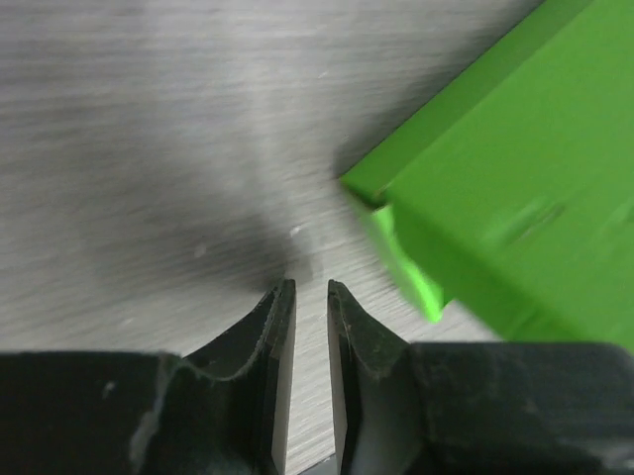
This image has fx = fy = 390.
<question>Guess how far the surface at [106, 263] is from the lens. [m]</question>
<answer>0.111m</answer>
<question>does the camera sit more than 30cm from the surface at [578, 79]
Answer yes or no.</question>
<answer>no</answer>
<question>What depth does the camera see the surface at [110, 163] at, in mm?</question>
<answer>99mm</answer>
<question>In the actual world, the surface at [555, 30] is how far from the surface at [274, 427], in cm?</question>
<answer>14.7cm</answer>
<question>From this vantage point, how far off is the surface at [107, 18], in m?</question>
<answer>0.085m</answer>
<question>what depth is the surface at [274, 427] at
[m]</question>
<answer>0.079m</answer>
